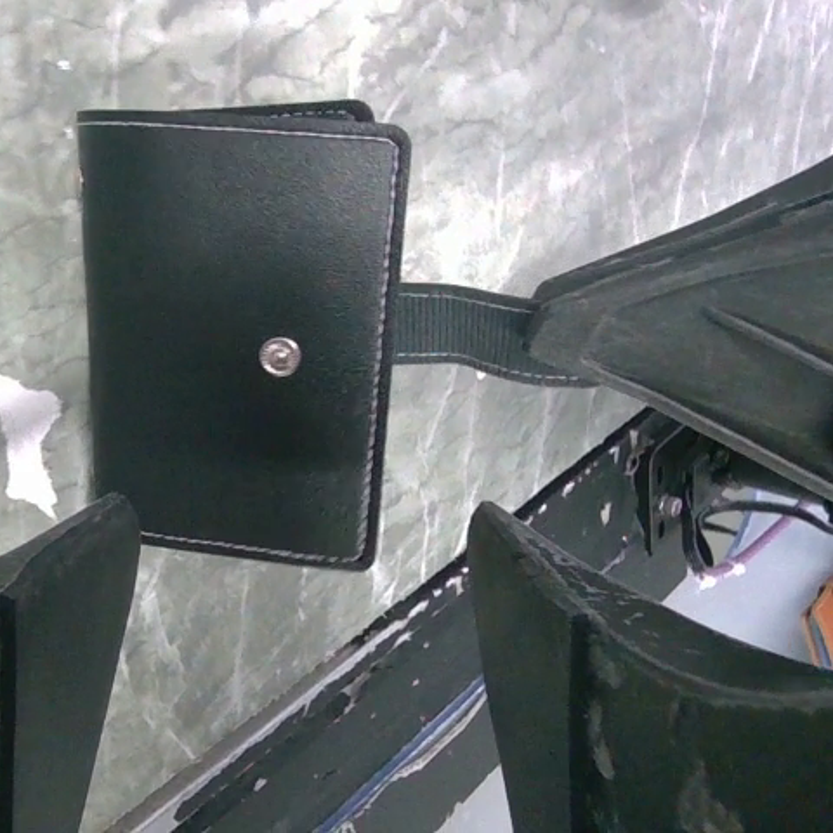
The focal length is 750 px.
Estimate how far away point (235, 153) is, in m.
0.162
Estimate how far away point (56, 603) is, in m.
0.105
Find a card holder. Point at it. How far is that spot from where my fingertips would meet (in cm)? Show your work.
Where the fingertips would meet: pixel (300, 509), depth ~ 14.9 cm
Card holder: pixel (243, 200), depth ~ 16.4 cm
Ahead = object depth - fingertip depth = 16.4 - 14.9 = 1.5 cm
Right of the fingertips ~ -1.3 cm
Down from the fingertips ~ -6.6 cm
Total distance = sqrt(ahead**2 + right**2 + down**2) = sqrt(1.5**2 + (-1.3)**2 + (-6.6)**2) = 6.9 cm
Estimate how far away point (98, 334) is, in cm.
17.7
